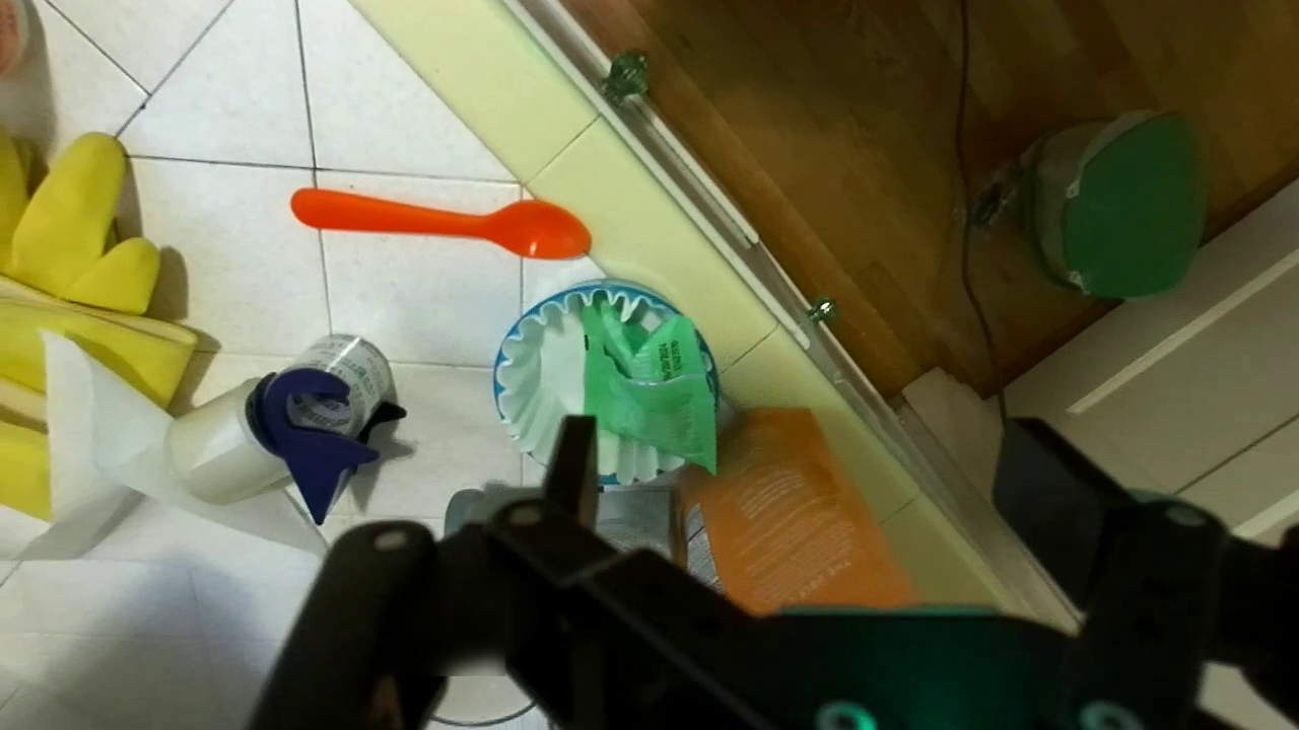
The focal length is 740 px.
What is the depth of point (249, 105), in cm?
37.8
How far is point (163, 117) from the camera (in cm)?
37.9
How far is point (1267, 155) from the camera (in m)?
1.365
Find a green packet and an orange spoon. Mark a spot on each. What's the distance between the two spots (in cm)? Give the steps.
Green packet: at (660, 399), depth ≈ 37.9 cm
Orange spoon: at (441, 220), depth ≈ 40.1 cm
Offset across the image ≈ 15.2 cm
Depth offset = 40.1 - 37.9 = 2.2 cm
Total distance = sqrt(offset across the image^2 + depth offset^2) = sqrt(15.2^2 + 2.2^2) = 15.4 cm
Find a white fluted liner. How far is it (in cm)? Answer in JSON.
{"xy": [533, 389], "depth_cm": 42.0}
